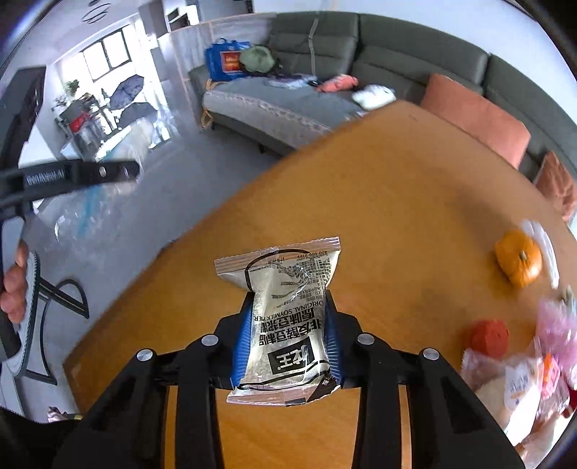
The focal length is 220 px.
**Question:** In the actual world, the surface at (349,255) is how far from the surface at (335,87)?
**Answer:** 116.0 cm

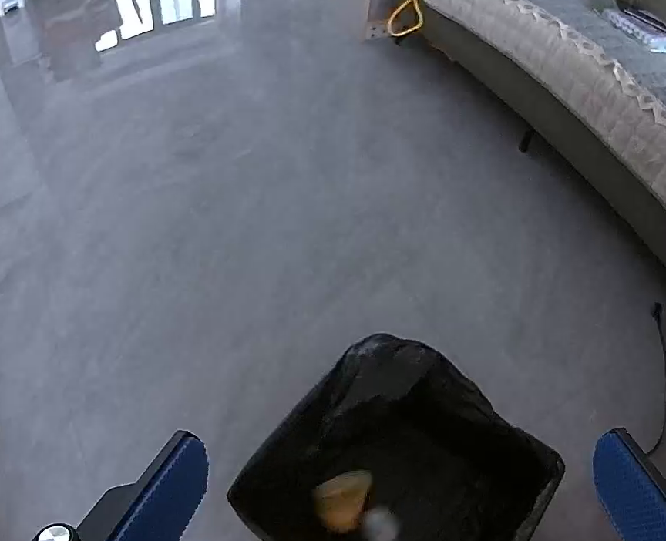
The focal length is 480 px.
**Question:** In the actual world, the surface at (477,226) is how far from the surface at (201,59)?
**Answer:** 113.1 cm

